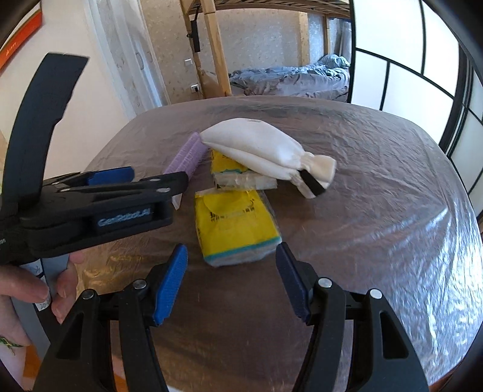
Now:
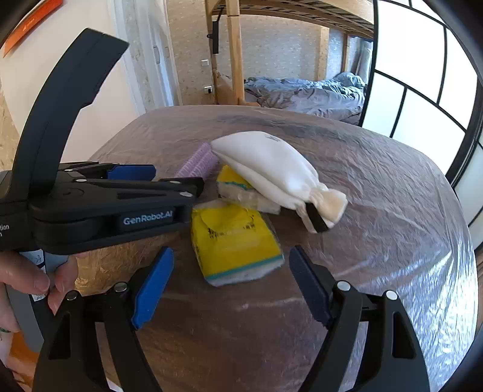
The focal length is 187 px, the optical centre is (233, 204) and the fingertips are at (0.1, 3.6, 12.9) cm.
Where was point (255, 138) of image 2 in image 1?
[240, 123]
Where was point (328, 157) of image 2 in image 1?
[311, 131]
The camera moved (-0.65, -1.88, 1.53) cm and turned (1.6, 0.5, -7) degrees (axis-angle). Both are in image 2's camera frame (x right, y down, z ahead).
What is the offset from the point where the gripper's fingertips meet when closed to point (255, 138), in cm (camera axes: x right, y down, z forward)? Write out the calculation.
Same point in image 1: (240, 123)
Lens distortion: too large to triangulate
Estimated depth ≈ 13.2 cm
Right of the camera ≈ 1.7 cm
Down from the camera ≈ -4.9 cm
From the fingertips = (right, down, depth) - fingertips = (1.7, -4.9, 13.2) - (0.1, 3.6, 12.9) = (1.6, -8.5, 0.3) cm
If I closed now, would that point be between the fingertips? no
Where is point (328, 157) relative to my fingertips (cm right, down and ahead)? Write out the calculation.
Same point in image 1: (311, 131)
Lens distortion: large, but it mostly cancels out here
Without the rotation = (311, 131) rotated by (-1.6, -0.5, 7) degrees = (316, 147)
Shift in x = 316 - 328 = -12 px
Pixels from centre = 316 - 233 = 83 px
Depth = (focal length · move right - pixels from centre · move ahead) / shift = (187 · (-0.65) - 83 · 1.53) / (-12) = (-121.55 - 126.99) / (-12) = -248.54 / (-12) = 20.7 cm
Right of the camera ≈ 11.9 cm
Down from the camera ≈ -5.9 cm
From the fingertips = (right, down, depth) - fingertips = (11.9, -5.9, 20.7) - (0.1, 3.6, 12.9) = (11.8, -9.5, 7.8) cm
If I closed now, would that point be between the fingertips? no
